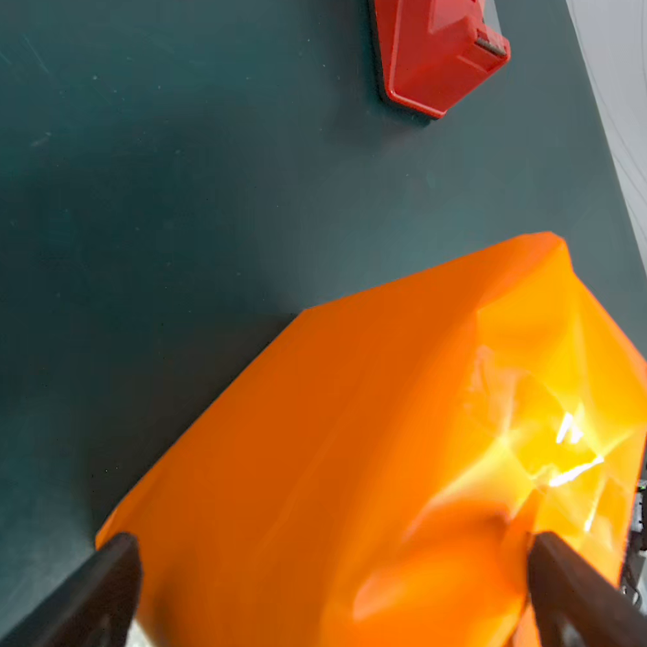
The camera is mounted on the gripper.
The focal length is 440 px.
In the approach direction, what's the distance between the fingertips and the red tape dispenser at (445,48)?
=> 231 mm
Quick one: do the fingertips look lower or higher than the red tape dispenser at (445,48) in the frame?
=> Lower
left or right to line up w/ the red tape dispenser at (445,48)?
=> Right
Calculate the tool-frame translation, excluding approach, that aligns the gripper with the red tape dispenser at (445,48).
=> 65 mm right, 105 mm up
